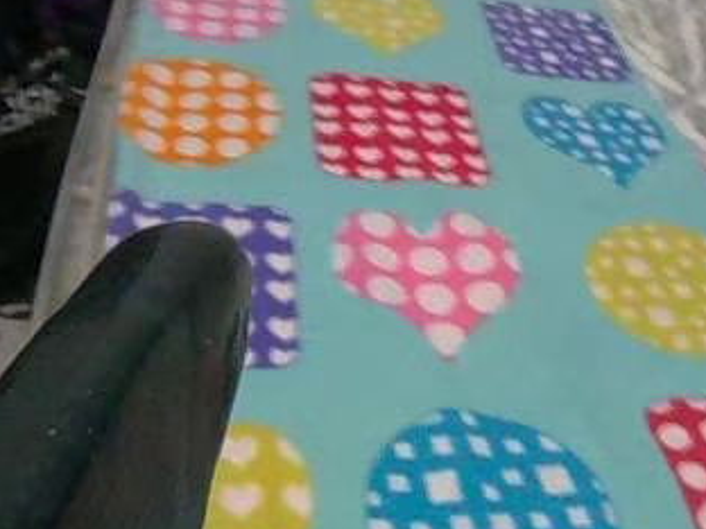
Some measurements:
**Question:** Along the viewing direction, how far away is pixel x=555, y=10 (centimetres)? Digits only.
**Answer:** 91.3

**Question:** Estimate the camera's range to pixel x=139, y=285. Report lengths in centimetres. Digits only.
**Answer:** 8.5

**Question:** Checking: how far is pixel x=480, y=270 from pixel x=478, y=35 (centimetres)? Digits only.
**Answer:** 32.6

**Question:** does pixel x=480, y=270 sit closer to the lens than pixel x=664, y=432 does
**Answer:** No.

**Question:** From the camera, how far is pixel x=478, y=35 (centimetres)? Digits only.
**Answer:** 84.9

